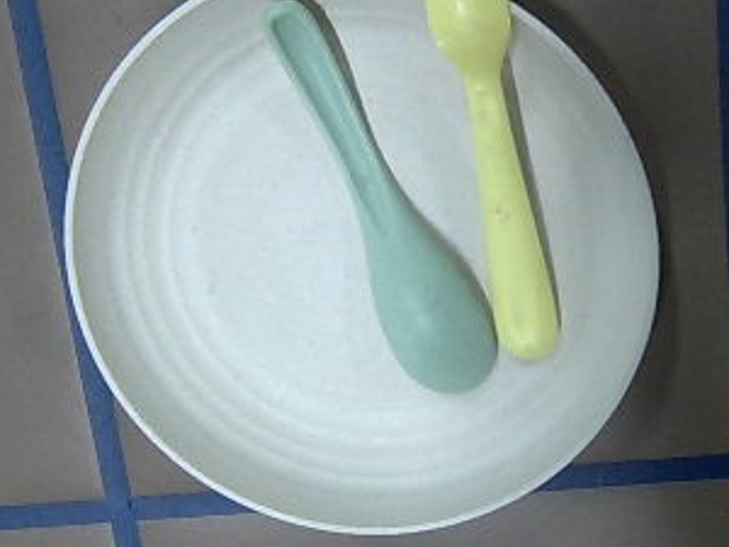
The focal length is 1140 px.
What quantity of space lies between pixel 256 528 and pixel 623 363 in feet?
0.52

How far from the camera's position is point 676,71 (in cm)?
38.3

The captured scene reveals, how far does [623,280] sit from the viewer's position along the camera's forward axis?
1.323 feet

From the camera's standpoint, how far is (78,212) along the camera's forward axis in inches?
15.89

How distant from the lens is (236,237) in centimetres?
42.2

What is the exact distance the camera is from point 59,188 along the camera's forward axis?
0.43m

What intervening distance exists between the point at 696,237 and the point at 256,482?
0.608 feet

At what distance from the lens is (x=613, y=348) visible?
40.8 centimetres

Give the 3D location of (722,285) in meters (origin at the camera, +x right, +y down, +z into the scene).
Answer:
(0.130, 0.004, 0.400)

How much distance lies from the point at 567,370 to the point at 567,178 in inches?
2.84

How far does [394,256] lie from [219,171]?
0.07 m

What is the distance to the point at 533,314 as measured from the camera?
0.40 metres

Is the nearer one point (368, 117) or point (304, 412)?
point (368, 117)

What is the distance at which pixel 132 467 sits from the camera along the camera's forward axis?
1.496 ft

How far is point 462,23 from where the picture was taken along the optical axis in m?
0.36

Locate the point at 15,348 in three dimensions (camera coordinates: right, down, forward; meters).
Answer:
(-0.129, 0.028, 0.449)

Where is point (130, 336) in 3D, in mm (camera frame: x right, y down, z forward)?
(-83, 23, 423)

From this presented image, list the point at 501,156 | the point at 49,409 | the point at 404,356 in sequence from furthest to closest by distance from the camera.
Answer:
the point at 49,409
the point at 404,356
the point at 501,156

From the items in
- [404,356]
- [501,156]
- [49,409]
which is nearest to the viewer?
[501,156]

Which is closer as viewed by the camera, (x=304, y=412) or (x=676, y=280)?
(x=676, y=280)

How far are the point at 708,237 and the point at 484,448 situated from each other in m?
0.11

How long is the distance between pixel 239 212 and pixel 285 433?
0.09m
